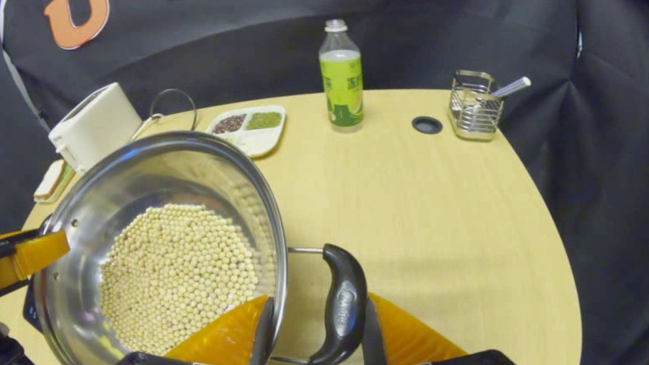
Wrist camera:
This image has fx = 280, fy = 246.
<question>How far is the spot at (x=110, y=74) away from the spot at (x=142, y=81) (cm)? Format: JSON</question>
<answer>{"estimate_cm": 13.0}</answer>
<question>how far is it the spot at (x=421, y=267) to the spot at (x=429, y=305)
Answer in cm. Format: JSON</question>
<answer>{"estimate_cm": 5.1}</answer>
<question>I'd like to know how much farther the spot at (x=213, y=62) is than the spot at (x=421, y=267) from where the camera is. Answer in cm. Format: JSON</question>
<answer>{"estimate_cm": 33.0}</answer>
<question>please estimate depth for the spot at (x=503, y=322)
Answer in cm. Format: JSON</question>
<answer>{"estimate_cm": 20.5}</answer>
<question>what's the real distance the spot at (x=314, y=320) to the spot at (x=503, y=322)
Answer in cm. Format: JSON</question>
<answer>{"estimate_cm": 20.5}</answer>
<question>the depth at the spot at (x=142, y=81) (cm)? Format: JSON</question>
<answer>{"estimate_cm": 61.2}</answer>
